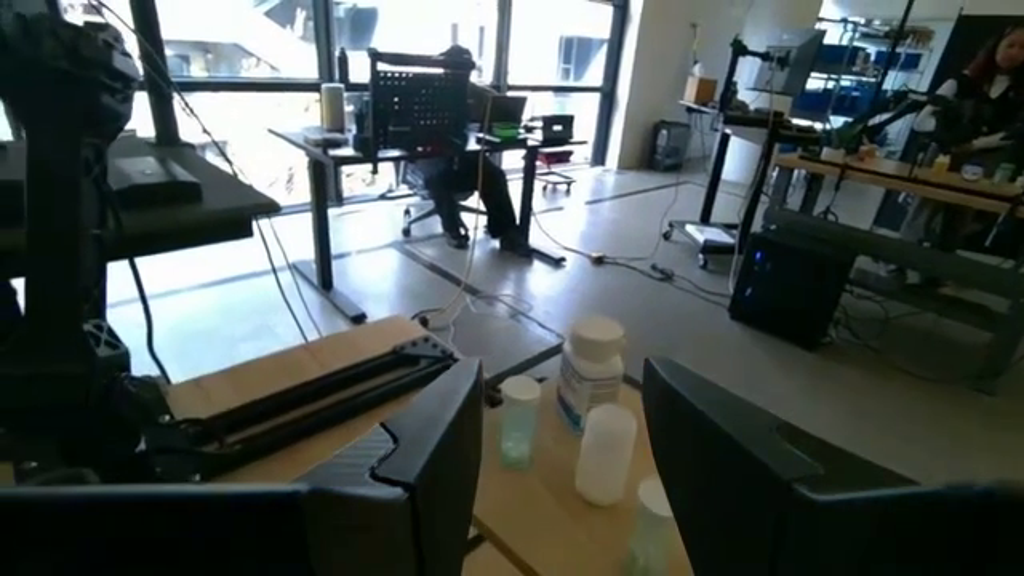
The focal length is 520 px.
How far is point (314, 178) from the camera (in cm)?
243.8
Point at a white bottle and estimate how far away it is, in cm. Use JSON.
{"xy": [610, 437], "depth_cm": 32.3}
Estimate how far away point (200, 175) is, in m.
0.960
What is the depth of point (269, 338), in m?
2.274
